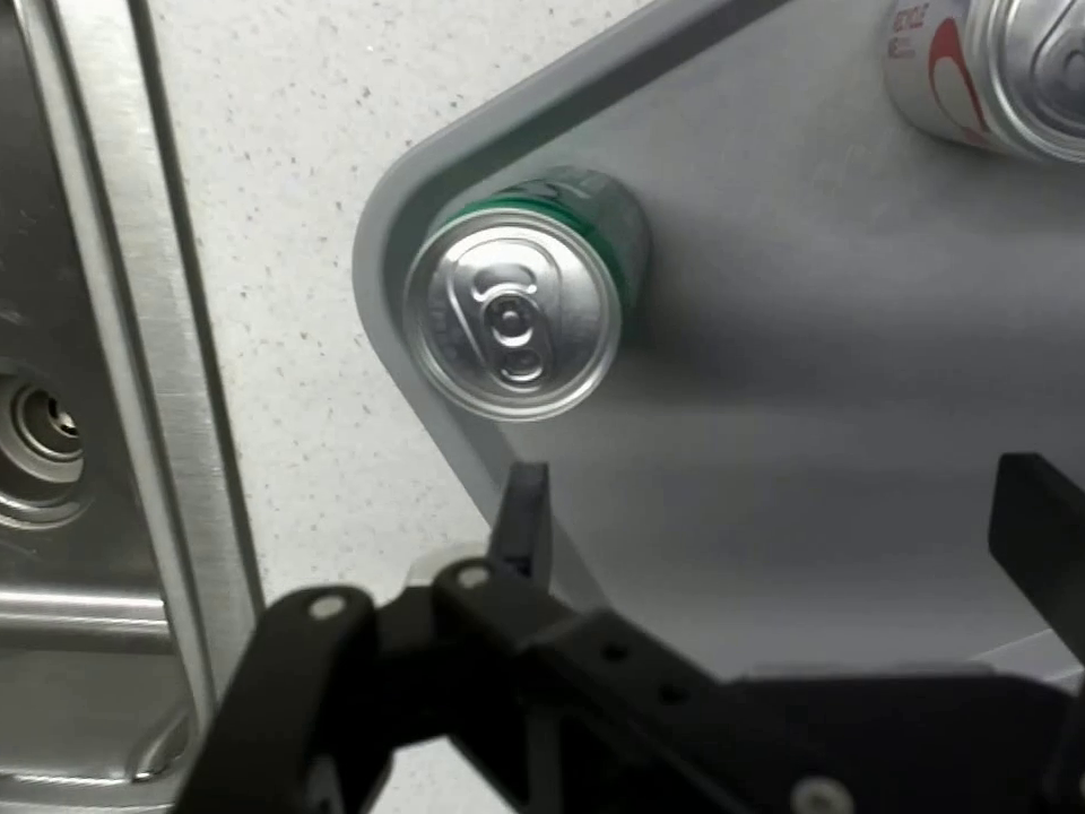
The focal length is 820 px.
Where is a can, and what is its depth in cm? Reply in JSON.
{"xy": [526, 275], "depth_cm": 19.7}
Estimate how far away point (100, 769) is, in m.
0.42
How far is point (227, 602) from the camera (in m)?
0.37
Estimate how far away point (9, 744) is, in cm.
44.8
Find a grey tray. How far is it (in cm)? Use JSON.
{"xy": [932, 303], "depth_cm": 29.5}
